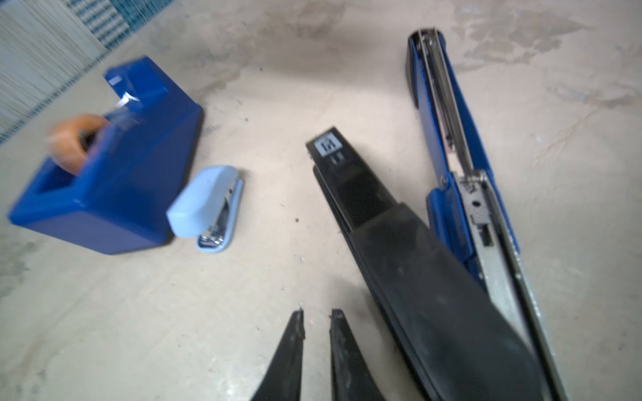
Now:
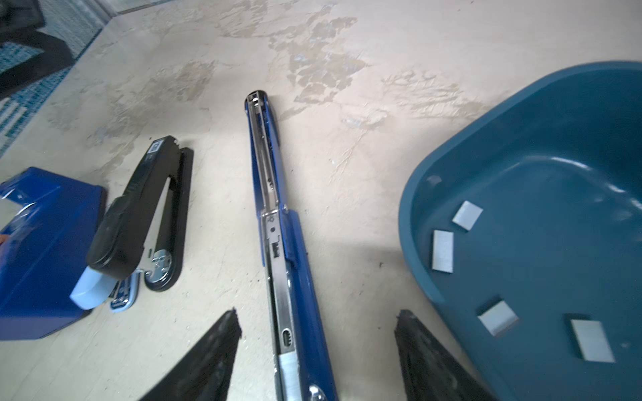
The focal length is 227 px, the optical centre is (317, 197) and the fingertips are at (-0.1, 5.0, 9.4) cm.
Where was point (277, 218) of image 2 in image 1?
[482, 189]
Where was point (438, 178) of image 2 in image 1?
out of view
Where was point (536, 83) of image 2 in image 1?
out of view
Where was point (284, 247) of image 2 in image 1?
[503, 234]
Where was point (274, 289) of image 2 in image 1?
[490, 294]
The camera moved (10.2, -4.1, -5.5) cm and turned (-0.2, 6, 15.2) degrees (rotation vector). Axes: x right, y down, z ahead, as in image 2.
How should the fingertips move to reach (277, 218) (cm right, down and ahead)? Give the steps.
Same point in image 1: (482, 189)
Lens distortion: small
Without the rotation = (482, 189) rotated by (0.2, -6, -15.2) degrees = (441, 152)
Shift in x = 441 − 277 = 164 px
Pixels from centre = 441 − 317 = 124 px
Depth = (focal length × move right − pixels from centre × move ahead) / shift = (227 × 10.2 − 124 × (-5.5)) / 164 = (2315.4 − (-682)) / 164 = 2997.4 / 164 = 18.3 cm
Right of the camera = (x − centre x) × depth / focal length = (277 − 317) × 18.3 / 227 = -3.2 cm
Down from the camera = (y − centre y) × depth / focal length = (218 − 197) × 18.3 / 227 = 1.7 cm
From the fingertips = (right, down, depth) − fingertips = (-3.2, 1.7, 18.3) − (-0.1, 5.0, 9.4) = (-3.1, -3.3, 8.9) cm
Would closing now pinch that exact spot? no
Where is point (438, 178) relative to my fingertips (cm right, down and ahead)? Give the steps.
Same point in image 1: out of view, so can't triangulate
Estimated depth ≈ 14.1 cm
Right of the camera = (x − centre x) × depth / focal length = (438 − 317) × 14.1 / 227 = 7.5 cm
Down from the camera = (y − centre y) × depth / focal length = (178 − 197) × 14.1 / 227 = -1.2 cm
From the fingertips = (right, down, depth) − fingertips = (7.5, -1.2, 14.1) − (-0.1, 5.0, 9.4) = (7.6, -6.2, 4.7) cm
Would closing now pinch that exact spot? no
